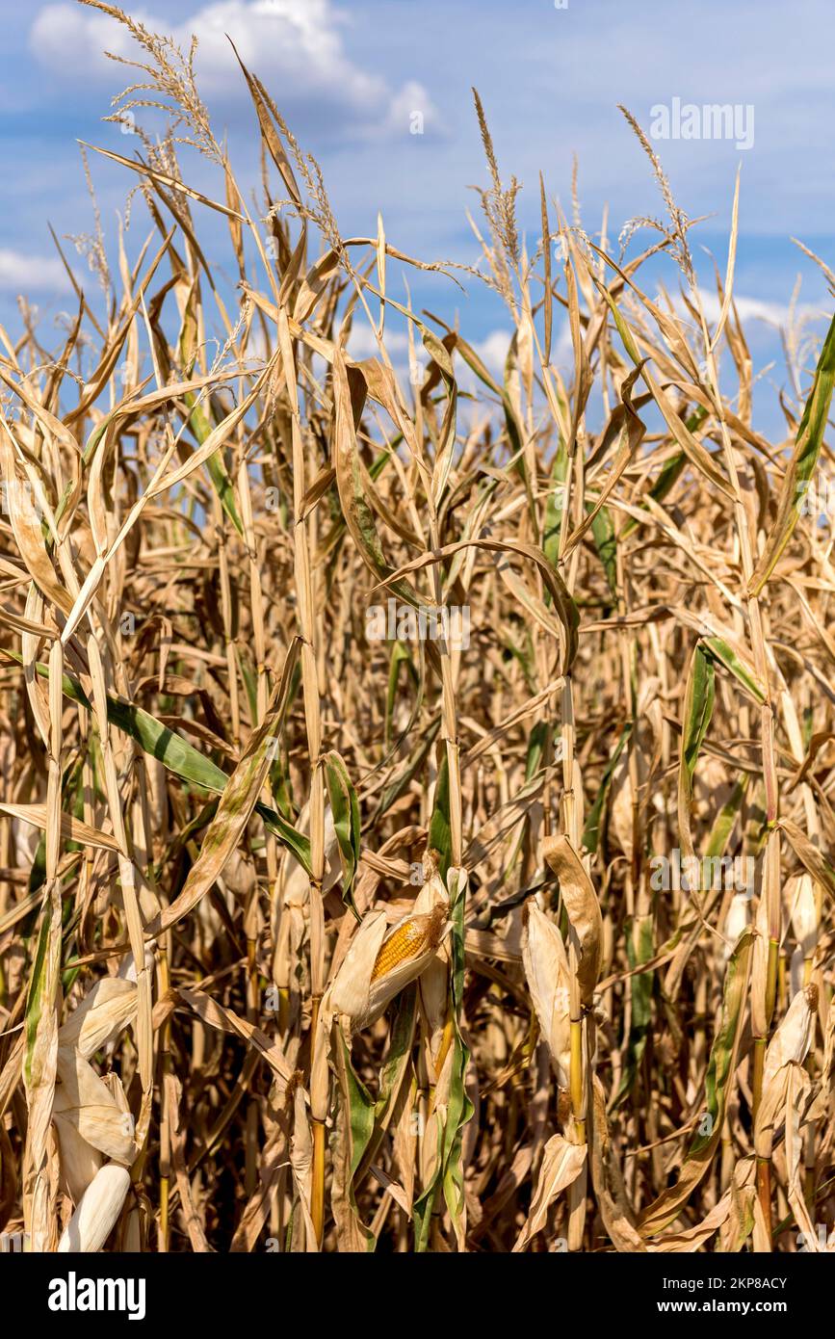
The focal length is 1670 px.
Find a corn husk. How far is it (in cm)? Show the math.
Pixel: (549, 985)
Edge pixels: (533, 900), (566, 1088)
Apparent size = sqrt((566 - 533)^2 + (1088 - 900)^2) = 191 px
Actual size: about 24.0 cm
Distance from the camera = focal length * actual size / apparent size = 1670 * 24.0 / 191 = 209.8 cm
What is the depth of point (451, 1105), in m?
2.061
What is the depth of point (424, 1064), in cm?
212.0
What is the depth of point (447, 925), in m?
2.064
